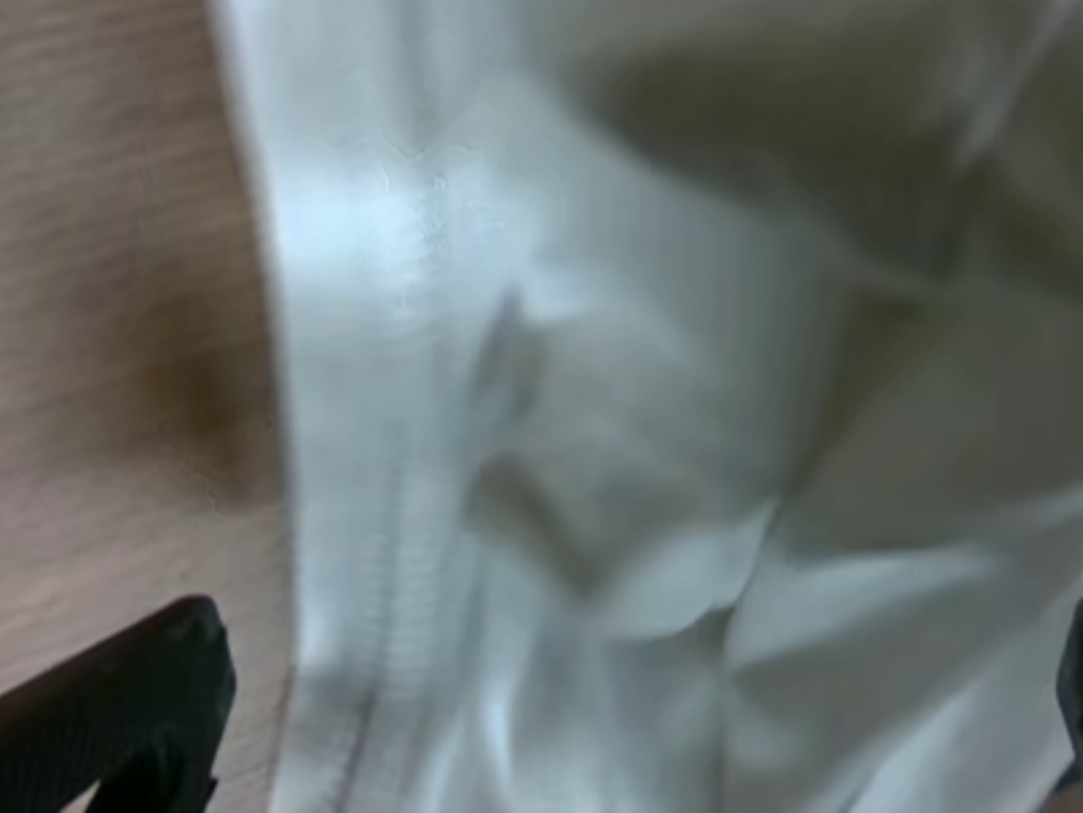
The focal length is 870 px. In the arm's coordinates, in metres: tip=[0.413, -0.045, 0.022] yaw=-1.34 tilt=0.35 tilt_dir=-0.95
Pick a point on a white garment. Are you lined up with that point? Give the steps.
White garment: at (612, 481)
Going straight down, the gripper lands at: (574, 498)
Gap right in the picture ≈ 0.007 m
Gap up in the picture ≈ 0.002 m
Picture right, in the arm's axes = (cos(yaw), sin(yaw)) = (cos(-1.34), sin(-1.34)) = (0.229, -0.973)
Picture up, in the arm's axes = (-sin(yaw), cos(yaw)) = (0.973, 0.229)
Move = gap right × picture right + gap up × picture up = 0.007 × (0.229, -0.973) + 0.002 × (0.973, 0.229) = (0.004, -0.006) m
New position = tip + move = (0.413, -0.045) + (0.004, -0.006) = (0.417, -0.051) m
Length of the move = √(0.004² + (-0.006)²) = 0.007 m
Lined up (within 0.02 m)? 0.007 < 0.02, so yes
